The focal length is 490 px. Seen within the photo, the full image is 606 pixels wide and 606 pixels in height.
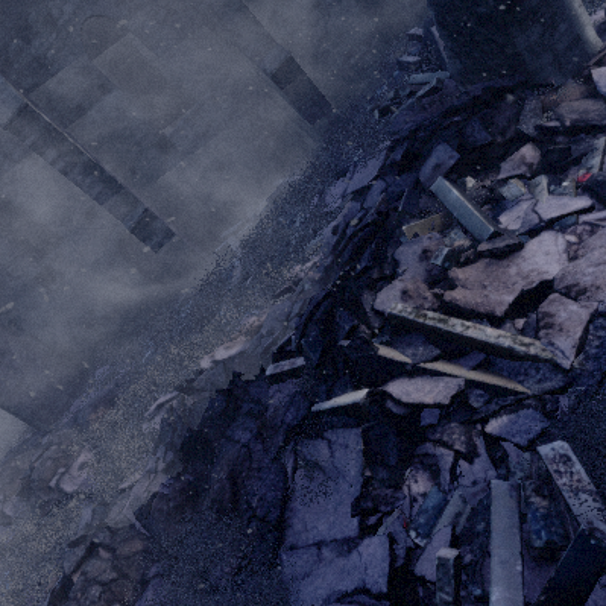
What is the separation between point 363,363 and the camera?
510 cm

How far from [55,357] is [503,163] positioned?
35.1 ft

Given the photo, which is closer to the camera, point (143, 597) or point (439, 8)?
point (143, 597)

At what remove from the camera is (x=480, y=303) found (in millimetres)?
4884

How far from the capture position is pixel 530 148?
6.10 metres

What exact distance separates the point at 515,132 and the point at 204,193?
7.37 m

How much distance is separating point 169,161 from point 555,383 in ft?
31.5

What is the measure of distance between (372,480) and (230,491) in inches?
67.5

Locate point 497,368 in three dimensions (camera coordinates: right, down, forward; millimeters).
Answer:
(1719, 591, 4498)

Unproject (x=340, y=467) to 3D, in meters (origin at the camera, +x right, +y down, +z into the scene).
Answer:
(0.35, 1.60, 4.74)

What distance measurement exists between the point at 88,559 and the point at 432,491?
464 centimetres

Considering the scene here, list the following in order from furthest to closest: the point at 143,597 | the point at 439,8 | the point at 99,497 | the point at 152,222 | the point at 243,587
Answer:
1. the point at 152,222
2. the point at 99,497
3. the point at 439,8
4. the point at 143,597
5. the point at 243,587

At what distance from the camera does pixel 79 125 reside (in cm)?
1024

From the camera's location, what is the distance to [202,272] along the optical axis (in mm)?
10578

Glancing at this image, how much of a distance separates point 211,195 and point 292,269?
461 centimetres

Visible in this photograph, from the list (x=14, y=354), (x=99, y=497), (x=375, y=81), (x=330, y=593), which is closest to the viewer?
(x=330, y=593)

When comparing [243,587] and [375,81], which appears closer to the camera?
[243,587]

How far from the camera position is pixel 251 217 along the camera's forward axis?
36.9 ft

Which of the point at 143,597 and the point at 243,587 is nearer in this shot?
the point at 243,587

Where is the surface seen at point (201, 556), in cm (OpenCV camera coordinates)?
(-114, 281, 525)

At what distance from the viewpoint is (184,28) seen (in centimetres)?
1033

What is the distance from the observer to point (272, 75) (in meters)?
9.96

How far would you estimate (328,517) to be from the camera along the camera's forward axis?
15.0 feet
